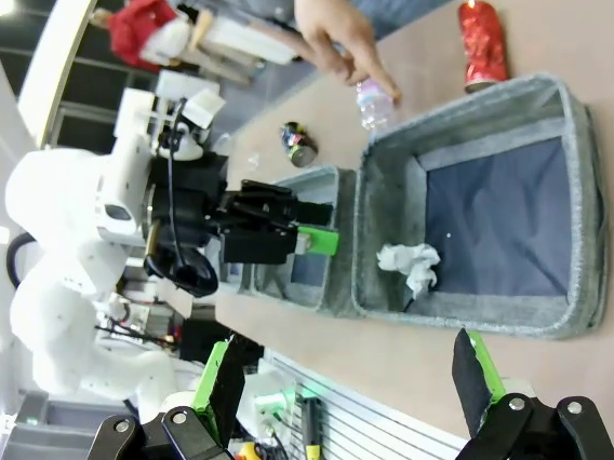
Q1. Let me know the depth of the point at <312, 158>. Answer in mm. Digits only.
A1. 800

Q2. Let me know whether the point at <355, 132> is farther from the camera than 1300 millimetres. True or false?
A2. false

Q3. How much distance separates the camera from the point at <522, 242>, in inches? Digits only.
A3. 15

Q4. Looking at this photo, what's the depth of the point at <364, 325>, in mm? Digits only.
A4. 585

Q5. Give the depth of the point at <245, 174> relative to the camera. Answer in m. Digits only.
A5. 1.15

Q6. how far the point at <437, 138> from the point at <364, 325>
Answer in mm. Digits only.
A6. 295

